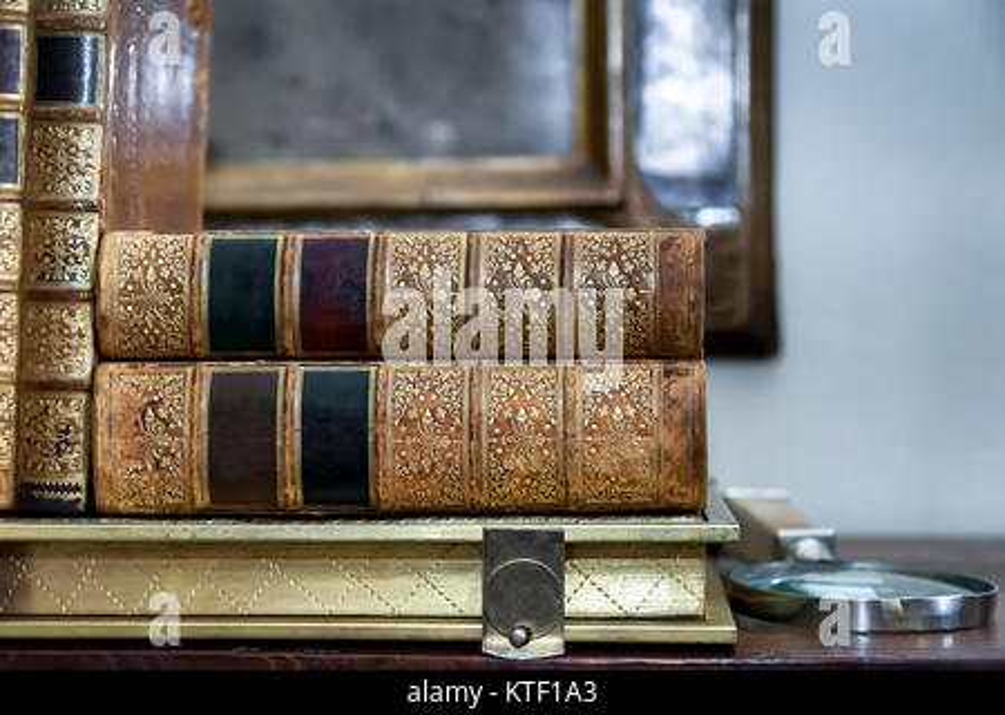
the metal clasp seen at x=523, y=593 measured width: 1.0 inches
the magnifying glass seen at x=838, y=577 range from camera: 23.2 inches
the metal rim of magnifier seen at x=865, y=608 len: 3.4 inches
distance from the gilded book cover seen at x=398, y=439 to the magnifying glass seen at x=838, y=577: 7.2 inches
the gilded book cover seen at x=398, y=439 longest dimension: 7.5 inches
